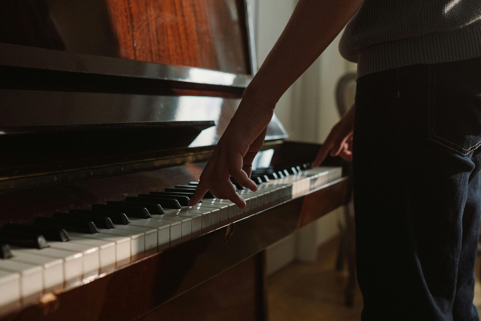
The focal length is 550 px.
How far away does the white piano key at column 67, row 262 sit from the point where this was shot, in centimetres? 46.8
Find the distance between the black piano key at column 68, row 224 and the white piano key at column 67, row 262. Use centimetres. 8.3
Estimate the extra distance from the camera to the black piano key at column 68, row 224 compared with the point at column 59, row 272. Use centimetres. 8.1
